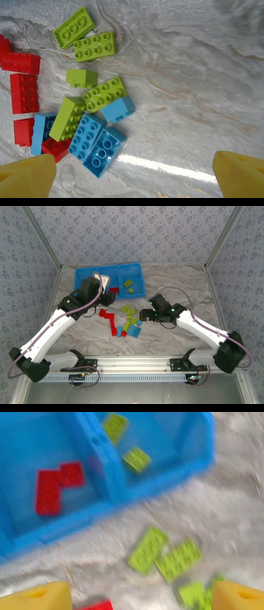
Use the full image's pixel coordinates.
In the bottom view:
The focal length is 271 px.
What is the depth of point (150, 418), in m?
0.483
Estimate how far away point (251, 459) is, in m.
0.472
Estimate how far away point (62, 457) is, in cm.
43.2
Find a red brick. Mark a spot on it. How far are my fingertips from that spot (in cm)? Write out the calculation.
Where the fingertips would meet: pixel (141, 596), depth ≈ 9.3 cm
Red brick: pixel (55, 486), depth ≈ 38.8 cm
Forward = object depth − fingertip depth = 38.8 − 9.3 = 29.5 cm
Right of the fingertips ≈ -11.9 cm
Down from the fingertips ≈ -4.7 cm
Distance = √(forward² + right² + down²) = √(29.5² + (-11.9)² + (-4.7)²) = 32.2 cm
